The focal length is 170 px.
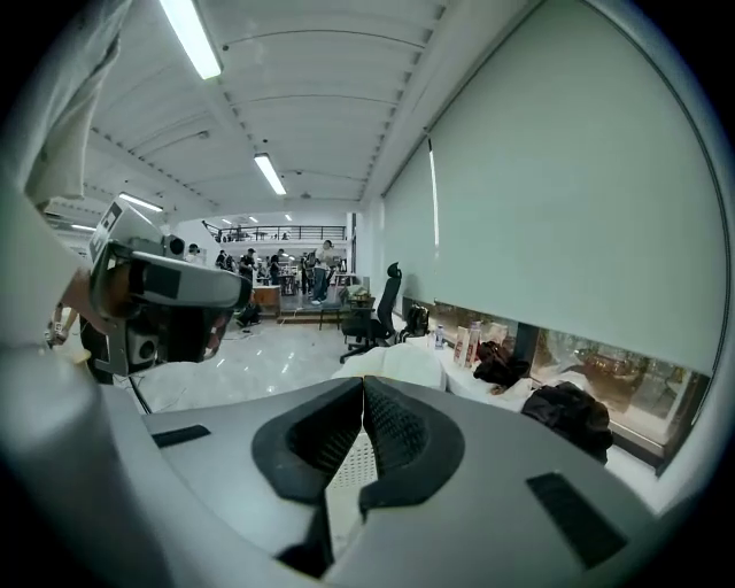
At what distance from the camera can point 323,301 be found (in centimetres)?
424.2

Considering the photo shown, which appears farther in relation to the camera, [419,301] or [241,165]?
[241,165]

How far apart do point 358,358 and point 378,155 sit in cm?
285.8

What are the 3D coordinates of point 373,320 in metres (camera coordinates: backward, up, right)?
(-2.005, -0.363, 0.114)

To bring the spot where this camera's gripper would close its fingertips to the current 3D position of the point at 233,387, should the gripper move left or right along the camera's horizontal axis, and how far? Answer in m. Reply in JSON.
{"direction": "left", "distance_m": 1.227}

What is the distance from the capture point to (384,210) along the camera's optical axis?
3.234 metres

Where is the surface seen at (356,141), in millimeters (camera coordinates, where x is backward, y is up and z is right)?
(-2054, 2162, -109)

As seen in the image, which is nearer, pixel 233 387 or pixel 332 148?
pixel 233 387

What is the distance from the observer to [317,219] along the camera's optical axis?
4.804m

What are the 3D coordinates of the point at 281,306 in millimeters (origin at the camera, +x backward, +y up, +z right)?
(-4243, -415, -2144)

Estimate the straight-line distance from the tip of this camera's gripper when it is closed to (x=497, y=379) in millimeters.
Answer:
1046

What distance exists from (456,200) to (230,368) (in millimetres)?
2827

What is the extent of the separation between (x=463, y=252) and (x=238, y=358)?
2.709 m

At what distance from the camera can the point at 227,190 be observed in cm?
289.5

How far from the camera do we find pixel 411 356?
50.10 inches

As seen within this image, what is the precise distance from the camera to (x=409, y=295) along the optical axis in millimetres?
2183

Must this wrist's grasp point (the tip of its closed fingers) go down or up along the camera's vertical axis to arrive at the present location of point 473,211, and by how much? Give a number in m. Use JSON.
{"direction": "up", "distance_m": 0.609}

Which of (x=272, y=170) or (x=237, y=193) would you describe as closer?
(x=272, y=170)

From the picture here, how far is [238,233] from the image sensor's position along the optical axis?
4.691 meters

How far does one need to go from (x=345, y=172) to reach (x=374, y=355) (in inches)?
125.17

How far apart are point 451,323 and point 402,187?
1975mm

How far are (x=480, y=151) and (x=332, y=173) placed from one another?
2787 millimetres

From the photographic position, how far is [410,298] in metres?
2.142

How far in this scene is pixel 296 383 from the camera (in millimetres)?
1516

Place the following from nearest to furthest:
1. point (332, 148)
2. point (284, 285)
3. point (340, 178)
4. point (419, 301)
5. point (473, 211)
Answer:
1. point (473, 211)
2. point (419, 301)
3. point (332, 148)
4. point (340, 178)
5. point (284, 285)

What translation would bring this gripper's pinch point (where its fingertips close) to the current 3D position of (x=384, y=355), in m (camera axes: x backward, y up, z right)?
(-1.391, -0.538, 0.188)

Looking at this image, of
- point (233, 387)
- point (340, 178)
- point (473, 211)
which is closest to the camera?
point (473, 211)
